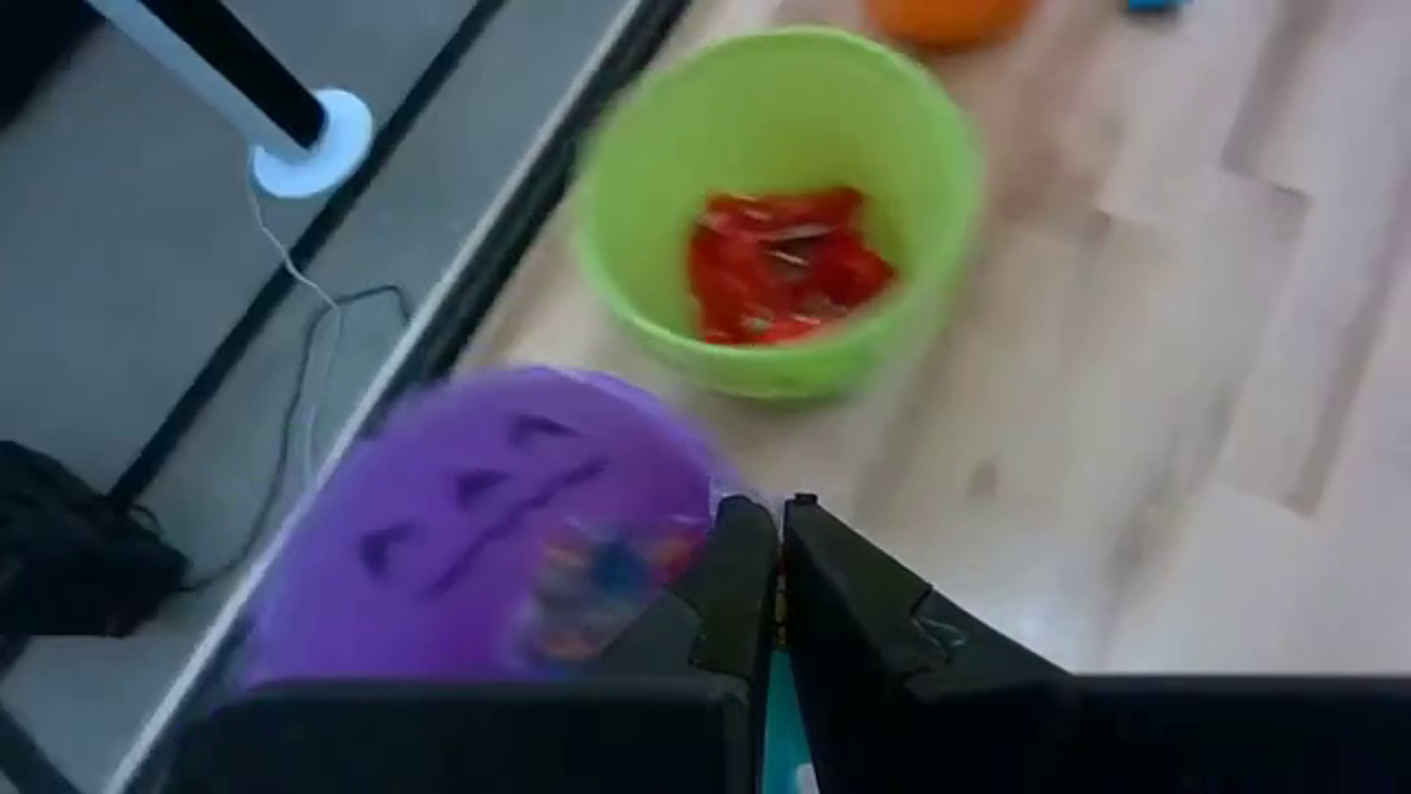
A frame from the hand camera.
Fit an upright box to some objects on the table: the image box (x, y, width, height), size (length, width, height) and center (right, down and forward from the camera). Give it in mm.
- green bowl: [575, 29, 408, 370], [149, 148, 115], [34, -62, 321] mm

